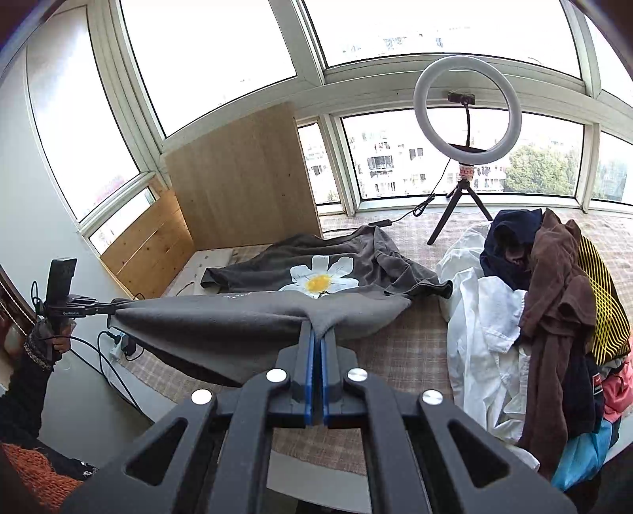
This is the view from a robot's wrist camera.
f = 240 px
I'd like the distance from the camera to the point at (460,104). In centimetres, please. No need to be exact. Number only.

44

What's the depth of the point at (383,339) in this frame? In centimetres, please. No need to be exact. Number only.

40

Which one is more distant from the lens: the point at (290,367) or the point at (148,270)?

point at (148,270)

